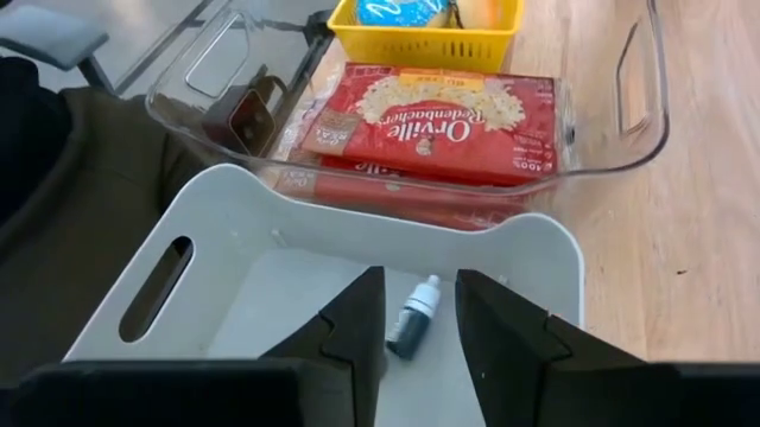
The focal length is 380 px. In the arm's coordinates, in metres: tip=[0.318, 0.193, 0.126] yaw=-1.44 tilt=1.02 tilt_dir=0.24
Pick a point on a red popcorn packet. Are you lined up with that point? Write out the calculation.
Red popcorn packet: pixel (455, 125)
Spot straight below the gripper: (442, 384)
Gap right in the picture ~ 0.024 m
Gap up in the picture ~ 0.143 m
Picture right, in the arm's axes = (cos(yaw), sin(yaw)) = (cos(-1.44), sin(-1.44)) = (0.130, -0.991)
Picture up, in the arm's axes = (-sin(yaw), cos(yaw)) = (0.991, 0.130)
Move = gap right * picture right + gap up * picture up = 0.024 * (0.130, -0.991) + 0.143 * (0.991, 0.130) = (0.145, -0.005) m
New position = tip + move = (0.318, 0.193) + (0.145, -0.005) = (0.463, 0.188) m
Distance to move = sqrt(0.145**2 + (-0.005)**2) = 0.145 m
Lined up (within 0.02 m)? 0.145 >= 0.02, so no
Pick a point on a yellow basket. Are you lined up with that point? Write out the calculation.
Yellow basket: pixel (436, 48)
Spot straight below the gripper: (442, 384)
Gap right in the picture ~ 0.019 m
Gap up in the picture ~ 0.238 m
Picture right, in the arm's axes = (cos(yaw), sin(yaw)) = (cos(-1.44), sin(-1.44)) = (0.130, -0.991)
Picture up, in the arm's axes = (-sin(yaw), cos(yaw)) = (0.991, 0.130)
Move = gap right * picture right + gap up * picture up = 0.019 * (0.130, -0.991) + 0.238 * (0.991, 0.130) = (0.238, 0.012) m
New position = tip + move = (0.318, 0.193) + (0.238, 0.012) = (0.556, 0.205) m
Distance to move = sqrt(0.238**2 + 0.012**2) = 0.238 m
Lined up (within 0.02 m)? 0.238 >= 0.02, so no
